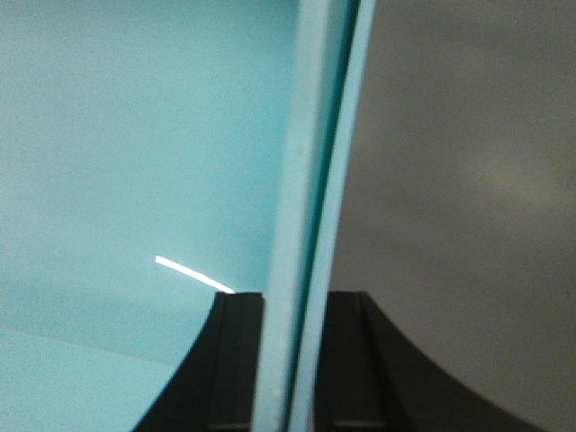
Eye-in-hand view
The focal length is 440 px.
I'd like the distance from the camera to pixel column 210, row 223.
20.5 centimetres
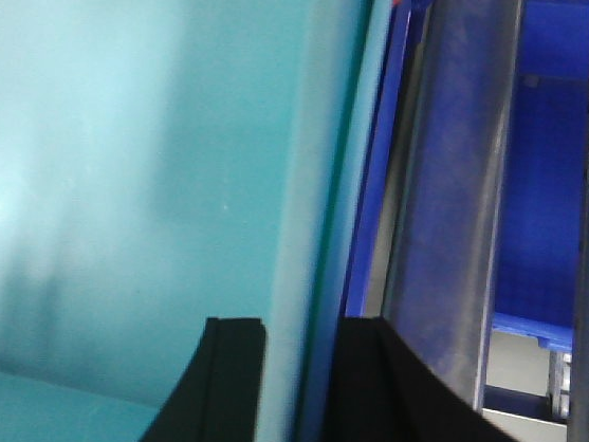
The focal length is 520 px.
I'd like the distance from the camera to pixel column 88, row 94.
19.5 centimetres
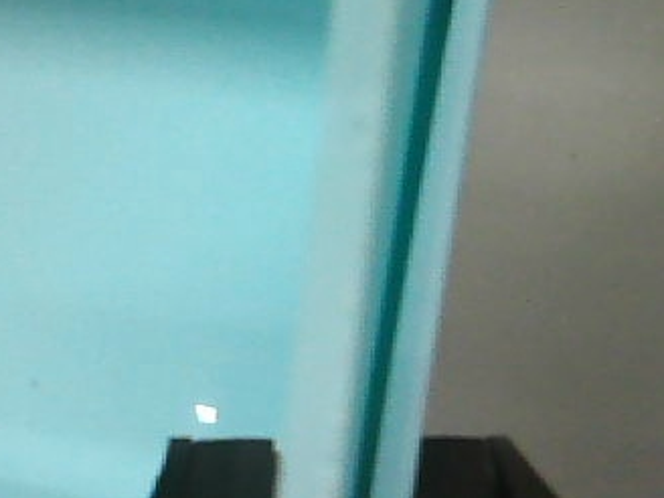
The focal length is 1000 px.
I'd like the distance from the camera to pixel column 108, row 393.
23.1 centimetres
